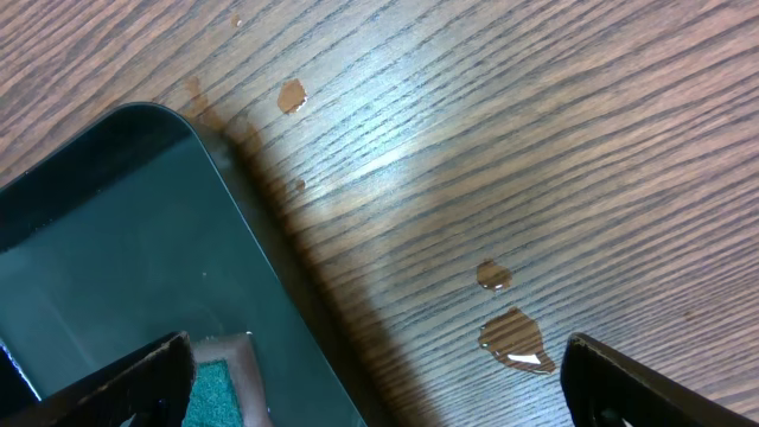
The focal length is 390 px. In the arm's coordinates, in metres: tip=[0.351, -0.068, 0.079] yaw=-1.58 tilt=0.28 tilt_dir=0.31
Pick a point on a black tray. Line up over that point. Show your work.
Black tray: pixel (96, 273)
Where the gripper would land: (393, 258)
Offset right in the picture ≈ -0.151 m
Offset up in the picture ≈ -0.013 m
Picture right, in the arm's axes = (cos(yaw), sin(yaw)) = (cos(-1.58), sin(-1.58)) = (-0.009, -1.000)
Picture up, in the arm's axes = (-sin(yaw), cos(yaw)) = (1.000, -0.009)
Move = offset right · picture right + offset up · picture up = -0.151 · (-0.009, -1.000) + (-0.013) · (1.000, -0.009) = (-0.012, 0.151) m
New position = tip + move = (0.351, -0.068) + (-0.012, 0.151) = (0.339, 0.083) m
Length of the move = √((-0.012)² + 0.151²) = 0.151 m
Lined up to begin with (within 0.02 m)? 0.151 ≥ 0.02, so no
